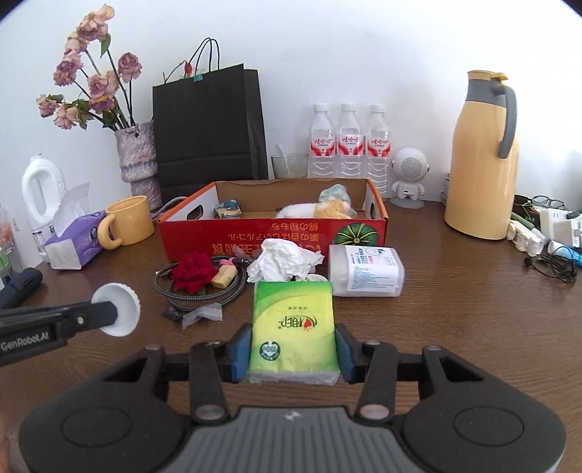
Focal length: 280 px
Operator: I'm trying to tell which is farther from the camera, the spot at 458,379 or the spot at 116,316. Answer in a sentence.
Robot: From the camera's viewpoint, the farther of the spot at 458,379 and the spot at 116,316 is the spot at 116,316.
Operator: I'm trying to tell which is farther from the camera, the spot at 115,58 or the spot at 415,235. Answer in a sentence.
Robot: From the camera's viewpoint, the farther of the spot at 115,58 and the spot at 415,235 is the spot at 115,58.
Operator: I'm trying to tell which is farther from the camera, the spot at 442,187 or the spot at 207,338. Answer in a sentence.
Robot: From the camera's viewpoint, the farther of the spot at 442,187 and the spot at 207,338 is the spot at 442,187.
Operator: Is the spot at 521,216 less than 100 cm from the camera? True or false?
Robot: true
